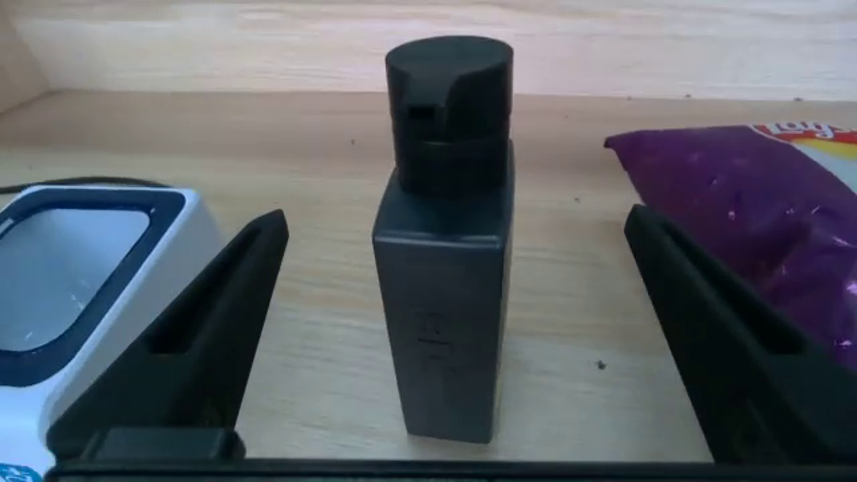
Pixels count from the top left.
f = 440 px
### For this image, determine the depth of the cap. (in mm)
94

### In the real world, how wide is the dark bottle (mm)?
32

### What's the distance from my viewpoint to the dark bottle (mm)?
102

